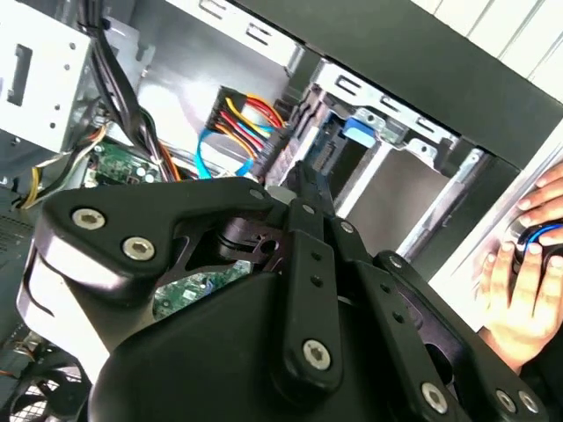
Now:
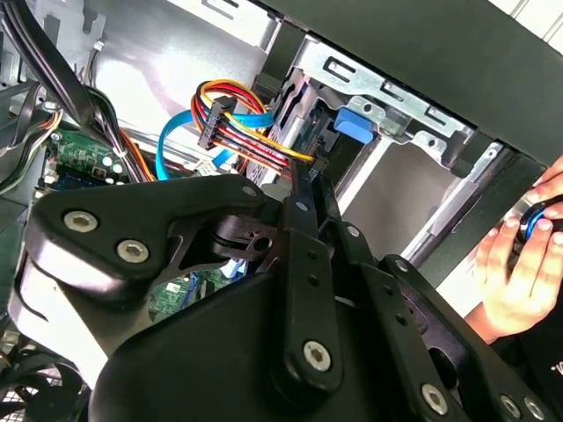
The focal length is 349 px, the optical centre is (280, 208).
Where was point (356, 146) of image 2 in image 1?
[361, 150]
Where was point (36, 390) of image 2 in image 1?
[57, 385]
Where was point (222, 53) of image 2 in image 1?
[247, 81]
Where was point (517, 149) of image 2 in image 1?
[495, 154]
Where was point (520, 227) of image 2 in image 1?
[516, 248]
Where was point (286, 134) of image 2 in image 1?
[302, 141]
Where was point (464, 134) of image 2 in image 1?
[450, 141]
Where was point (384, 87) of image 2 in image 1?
[383, 100]
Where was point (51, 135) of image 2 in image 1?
[95, 147]
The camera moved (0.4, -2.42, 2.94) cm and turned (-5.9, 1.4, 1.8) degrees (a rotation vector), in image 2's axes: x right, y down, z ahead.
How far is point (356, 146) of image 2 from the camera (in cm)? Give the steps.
Same point in image 1: (361, 150)
Lens distortion: small
Without the rotation = (361, 150) rotated by (5.9, -1.4, -1.8) degrees = (351, 110)
Parallax in y = 110 - 146 = -36 px
Pixels from centre = 110 - 208 = -98 px
Depth = (focal length · move down - pixels from centre · move ahead) / parallax = (349 · (-2.42) - (-98) · 2.94) / (-36) = (-844.58 - (-288.12)) / (-36) = -556.46 / (-36) = 15.5 cm
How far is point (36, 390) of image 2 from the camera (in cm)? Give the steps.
Same point in image 1: (57, 385)
Lens distortion: small
Without the rotation = (57, 385) rotated by (5.9, -1.4, -1.8) degrees = (60, 351)
Parallax in y = 351 - 390 = -39 px
Pixels from centre = 351 - 208 = 143 px
Depth = (focal length · move down - pixels from centre · move ahead) / parallax = (349 · (-2.42) - 143 · 2.94) / (-39) = (-844.58 - 420.42) / (-39) = -1265 / (-39) = 32.4 cm
